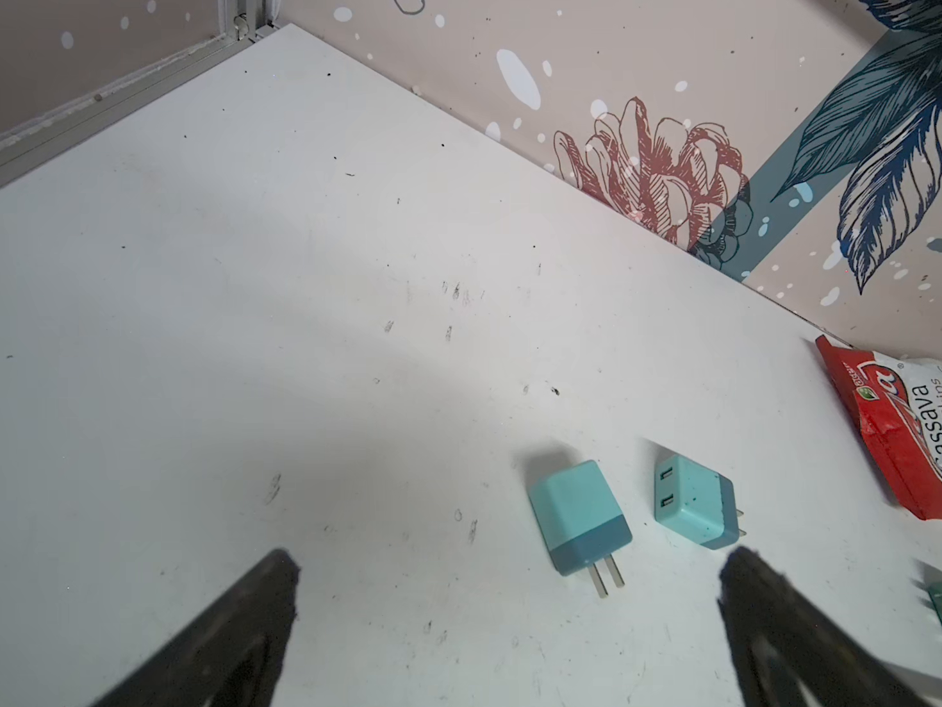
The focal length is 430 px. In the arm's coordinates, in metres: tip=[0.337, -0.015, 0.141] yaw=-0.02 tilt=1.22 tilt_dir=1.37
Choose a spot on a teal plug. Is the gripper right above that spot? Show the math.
Teal plug: at (580, 516)
Spot straight below the gripper: (370, 646)
Offset right in the picture: about 0.094 m
Offset up in the picture: about 0.053 m
Picture right, in the arm's axes = (cos(yaw), sin(yaw)) = (cos(-0.02), sin(-0.02)) = (1.000, -0.020)
Picture up, in the arm's axes = (-sin(yaw), cos(yaw)) = (0.020, 1.000)
Move = offset right * picture right + offset up * picture up = 0.094 * (1.000, -0.020) + 0.053 * (0.020, 1.000) = (0.095, 0.051) m
Target = tip + move = (0.337, -0.015) + (0.095, 0.051) = (0.432, 0.036) m
Length of the move = sqrt(0.095^2 + 0.051^2) = 0.108 m
Lined up (within 0.02 m)? 0.108 >= 0.02, so no
